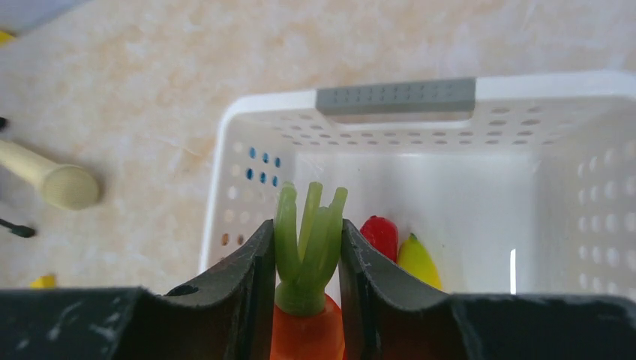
(1) What's nearer the camera in this picture, the surface at (407, 58) or the surface at (154, 145)?
Solution: surface at (407, 58)
(2) How much distance separates the camera from the surface at (559, 251)? [inches] Digits only.
Solution: 7.6
(3) What distance separates the surface at (201, 214) from the camera? [inches] Digits only.
Solution: 12.0
